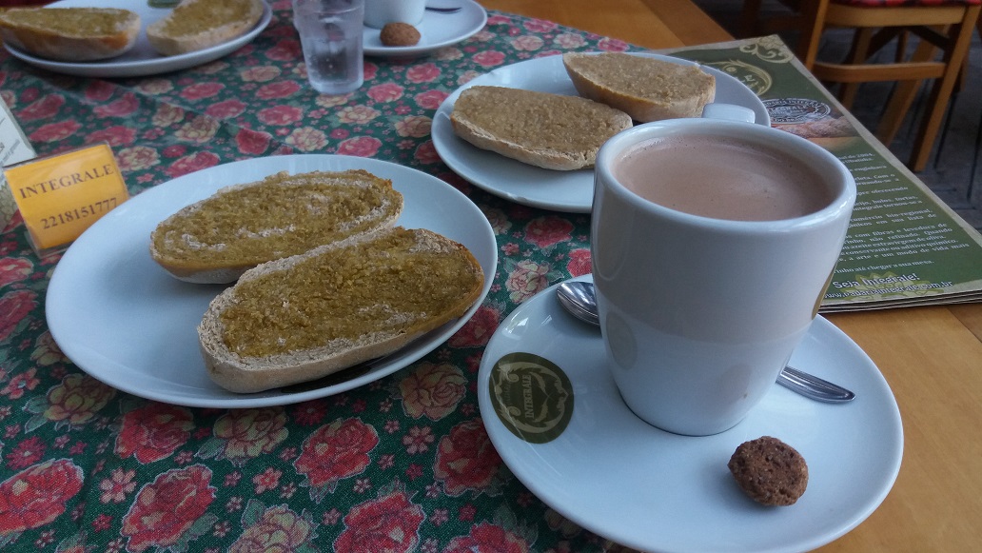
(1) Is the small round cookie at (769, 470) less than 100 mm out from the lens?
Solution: No
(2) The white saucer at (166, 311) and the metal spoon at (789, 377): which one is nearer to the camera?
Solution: The metal spoon
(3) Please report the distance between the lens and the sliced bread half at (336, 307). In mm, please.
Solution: 300 mm
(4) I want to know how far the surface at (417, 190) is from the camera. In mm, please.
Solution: 386 mm
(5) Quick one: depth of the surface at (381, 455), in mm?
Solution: 270 mm
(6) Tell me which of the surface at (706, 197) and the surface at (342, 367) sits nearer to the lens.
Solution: The surface at (706, 197)
